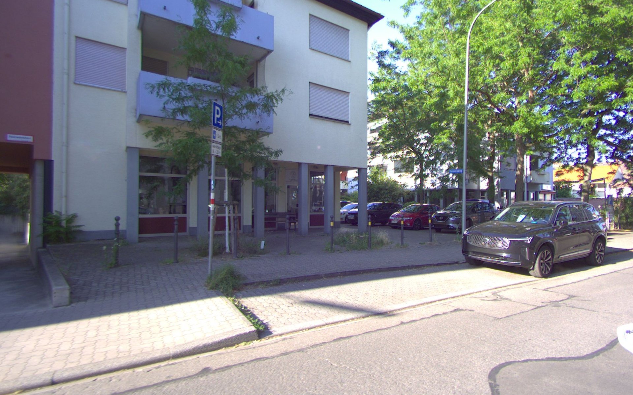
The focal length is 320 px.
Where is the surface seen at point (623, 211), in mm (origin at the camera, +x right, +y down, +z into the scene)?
(24586, 865, 26205)

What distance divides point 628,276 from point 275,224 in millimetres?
11734

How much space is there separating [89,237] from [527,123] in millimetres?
16890

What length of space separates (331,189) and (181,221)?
759cm

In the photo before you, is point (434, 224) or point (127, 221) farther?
point (434, 224)

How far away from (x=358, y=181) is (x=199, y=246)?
329 inches

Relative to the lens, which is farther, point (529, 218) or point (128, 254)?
point (529, 218)

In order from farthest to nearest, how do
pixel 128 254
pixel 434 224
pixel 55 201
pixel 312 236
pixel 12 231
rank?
pixel 12 231 > pixel 434 224 > pixel 312 236 > pixel 55 201 > pixel 128 254

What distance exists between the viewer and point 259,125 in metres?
11.0

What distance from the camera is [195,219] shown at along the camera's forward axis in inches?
436

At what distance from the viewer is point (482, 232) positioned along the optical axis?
26.8 feet

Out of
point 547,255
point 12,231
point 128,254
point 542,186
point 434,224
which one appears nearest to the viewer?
point 547,255

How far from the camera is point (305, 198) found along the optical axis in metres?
15.6

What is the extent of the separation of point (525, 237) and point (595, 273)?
6.44 feet

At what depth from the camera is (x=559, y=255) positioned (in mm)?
8228

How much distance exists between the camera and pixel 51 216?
9.48 meters

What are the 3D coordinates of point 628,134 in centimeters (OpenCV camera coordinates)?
(2066, -420, 2167)

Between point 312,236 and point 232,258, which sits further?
point 312,236

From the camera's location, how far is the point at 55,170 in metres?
9.53

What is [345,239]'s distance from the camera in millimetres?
10016

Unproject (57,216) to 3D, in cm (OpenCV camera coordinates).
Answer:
(-766, 46, 953)

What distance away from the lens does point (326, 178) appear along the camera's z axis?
1395 cm

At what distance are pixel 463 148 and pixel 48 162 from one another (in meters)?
13.8
